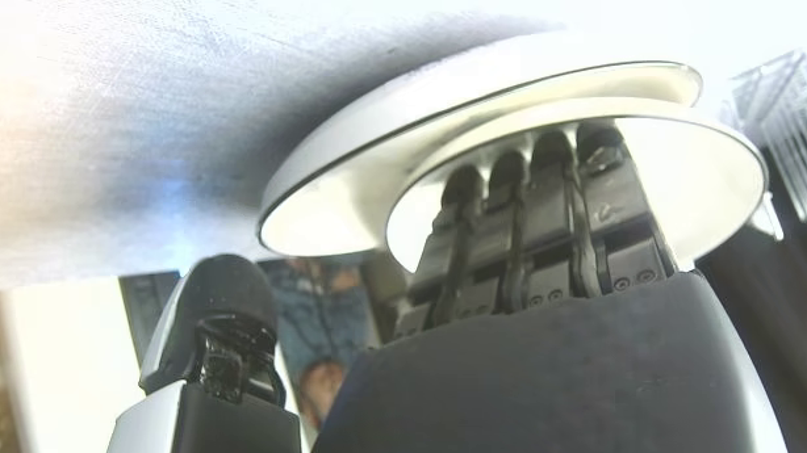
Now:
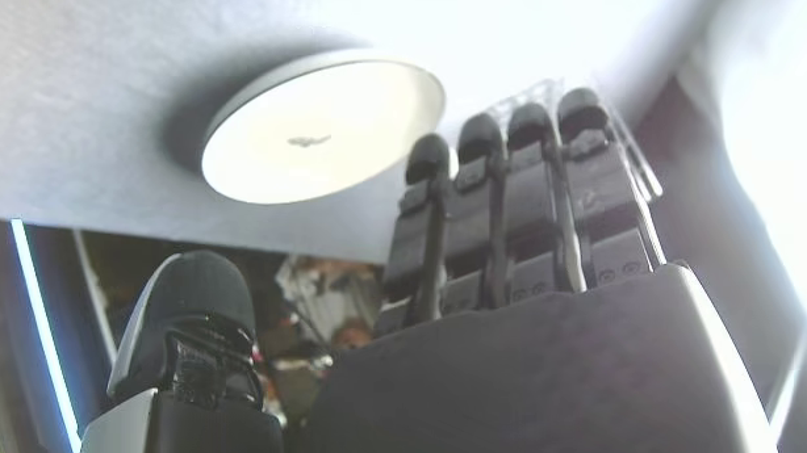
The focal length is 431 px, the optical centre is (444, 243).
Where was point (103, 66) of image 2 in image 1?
[65, 140]
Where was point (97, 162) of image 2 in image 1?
[158, 228]
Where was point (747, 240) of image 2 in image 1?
out of view
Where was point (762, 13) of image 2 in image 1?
out of view
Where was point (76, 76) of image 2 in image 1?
[35, 160]
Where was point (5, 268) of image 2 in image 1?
hidden
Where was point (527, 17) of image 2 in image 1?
out of view
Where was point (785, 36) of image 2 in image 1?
out of view
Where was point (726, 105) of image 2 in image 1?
out of view
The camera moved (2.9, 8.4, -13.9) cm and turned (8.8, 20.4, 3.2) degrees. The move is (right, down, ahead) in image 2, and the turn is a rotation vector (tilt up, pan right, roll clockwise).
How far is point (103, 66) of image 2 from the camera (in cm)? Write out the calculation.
Match in image 1: (65, 140)
Lens distortion: small
Without the rotation = (65, 140) rotated by (-8.8, -20.4, -3.2) degrees = (-341, 208)
Shift in x = -341 - 103 = -444 px
Pixels from centre = -341 - 444 = -785 px
Depth = (focal length * move right - pixels from centre * move ahead) / shift = (431 * 2.9 - (-785) * (-13.9)) / (-444) = (1249.9 - 10911.5) / (-444) = -9661.6 / (-444) = 21.8 cm
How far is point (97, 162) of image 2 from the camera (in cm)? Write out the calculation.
Match in image 1: (158, 228)
Lens distortion: small
Without the rotation = (158, 228) rotated by (-8.8, -20.4, -3.2) degrees = (-153, 332)
Shift in x = -153 - 97 = -250 px
Pixels from centre = -153 - 444 = -597 px
Depth = (focal length * move right - pixels from centre * move ahead) / shift = (431 * 2.9 - (-597) * (-13.9)) / (-250) = (1249.9 - 8298.3) / (-250) = -7048.4 / (-250) = 28.2 cm
